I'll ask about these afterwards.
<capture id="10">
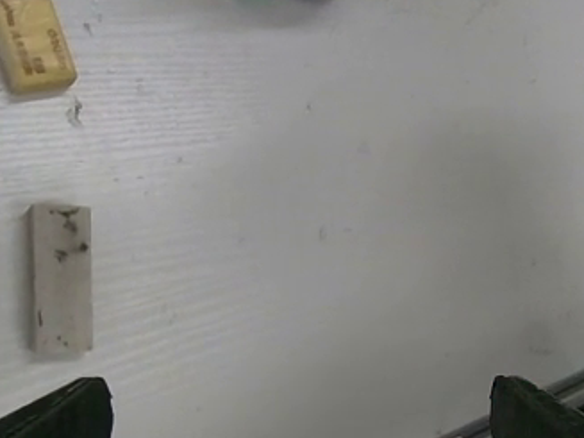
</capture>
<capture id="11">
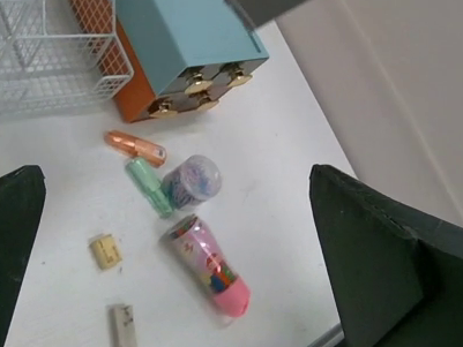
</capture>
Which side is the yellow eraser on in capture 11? Left.
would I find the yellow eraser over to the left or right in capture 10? Left.
